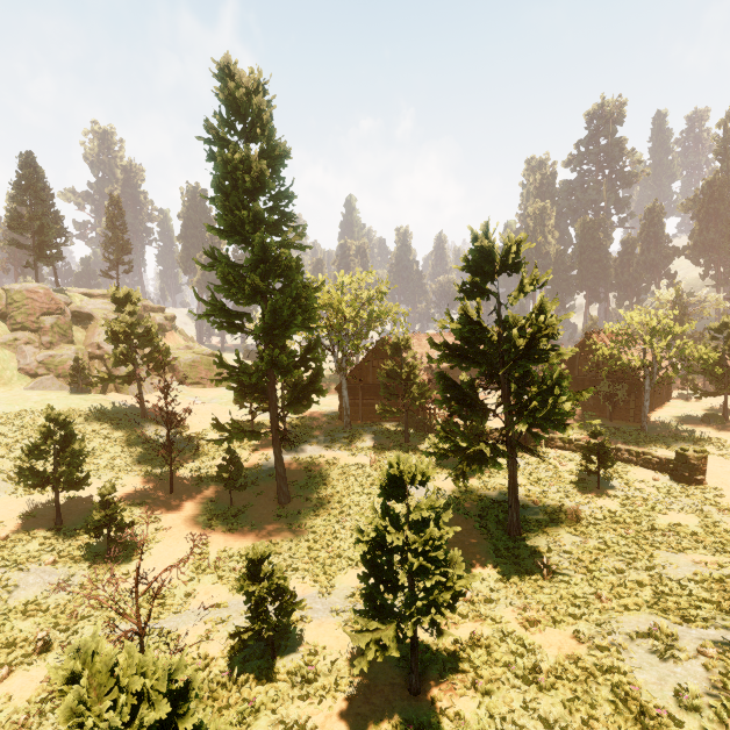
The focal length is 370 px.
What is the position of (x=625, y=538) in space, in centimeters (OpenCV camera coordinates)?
(1147, 765, 1643)

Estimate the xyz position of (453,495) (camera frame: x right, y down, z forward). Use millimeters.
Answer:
(5115, 7551, 21467)

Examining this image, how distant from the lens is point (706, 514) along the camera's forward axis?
18.3 meters

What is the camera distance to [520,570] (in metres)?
15.1

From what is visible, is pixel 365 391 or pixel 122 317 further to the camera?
pixel 365 391

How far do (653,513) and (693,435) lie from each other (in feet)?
53.0

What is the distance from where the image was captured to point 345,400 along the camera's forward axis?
3367 centimetres

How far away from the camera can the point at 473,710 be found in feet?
29.6

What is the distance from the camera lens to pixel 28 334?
37.0 metres

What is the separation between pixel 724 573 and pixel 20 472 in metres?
30.1

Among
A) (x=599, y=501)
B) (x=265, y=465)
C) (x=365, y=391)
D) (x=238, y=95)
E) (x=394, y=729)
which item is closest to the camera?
(x=394, y=729)

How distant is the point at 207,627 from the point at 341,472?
13408mm

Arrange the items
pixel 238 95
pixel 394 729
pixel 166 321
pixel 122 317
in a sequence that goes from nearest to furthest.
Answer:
pixel 394 729 → pixel 238 95 → pixel 122 317 → pixel 166 321

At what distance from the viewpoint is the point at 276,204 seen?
70.9 ft

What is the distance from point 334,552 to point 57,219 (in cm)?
6021

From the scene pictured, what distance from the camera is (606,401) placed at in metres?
33.9

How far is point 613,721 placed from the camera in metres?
8.29

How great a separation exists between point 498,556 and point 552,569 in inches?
97.4

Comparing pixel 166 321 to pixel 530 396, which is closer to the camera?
pixel 530 396

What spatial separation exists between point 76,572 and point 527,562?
19489 millimetres

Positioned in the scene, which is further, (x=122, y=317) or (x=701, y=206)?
(x=701, y=206)

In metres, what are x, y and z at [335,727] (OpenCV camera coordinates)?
(-0.71, 8.63, 8.85)

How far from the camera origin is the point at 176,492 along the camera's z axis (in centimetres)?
2413
